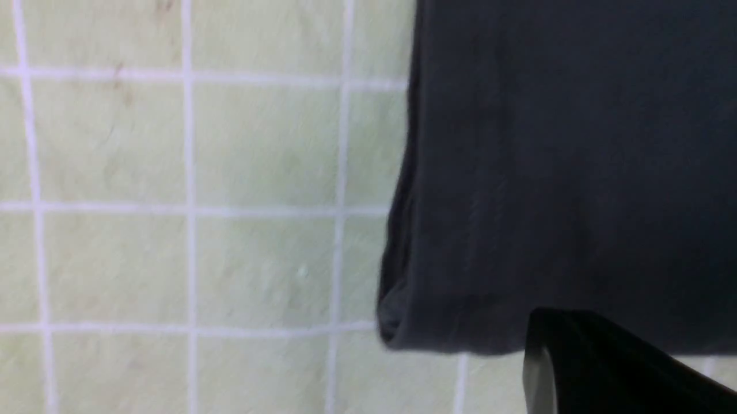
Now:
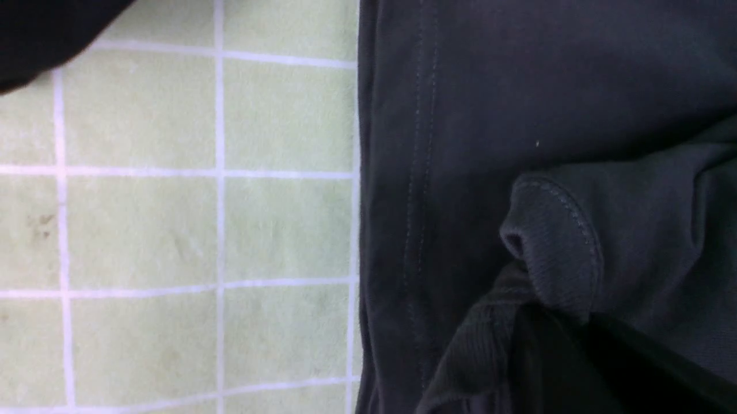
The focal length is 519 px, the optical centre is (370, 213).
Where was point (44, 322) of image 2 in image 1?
[164, 111]
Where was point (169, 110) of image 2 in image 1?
out of view
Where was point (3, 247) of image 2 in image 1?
[124, 25]
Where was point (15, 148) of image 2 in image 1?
out of view
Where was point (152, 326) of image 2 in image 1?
[271, 125]
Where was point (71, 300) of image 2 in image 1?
[191, 89]
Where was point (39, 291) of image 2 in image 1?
[159, 77]
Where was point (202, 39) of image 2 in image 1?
out of view
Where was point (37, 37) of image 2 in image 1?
out of view
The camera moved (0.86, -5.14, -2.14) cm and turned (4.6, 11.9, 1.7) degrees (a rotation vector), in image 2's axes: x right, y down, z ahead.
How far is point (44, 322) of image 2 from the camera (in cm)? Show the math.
In image 1: (164, 111)
Lens distortion: small
With the camera's turn undone = (164, 111) rotated by (-4.6, -11.9, -1.7) degrees = (27, 153)
Disparity in y = 153 - 322 = -169 px
Pixels from centre = 153 - 213 = -60 px
Depth = (focal length * move down - pixels from centre * move ahead) / disparity = (519 * (-5.14) - (-60) * (-2.14)) / (-169) = (-2667.66 - 128.4) / (-169) = -2796.06 / (-169) = 16.5 cm
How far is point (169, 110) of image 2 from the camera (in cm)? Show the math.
In image 1: out of view, so can't triangulate
Depth by eye: about 16.8 cm
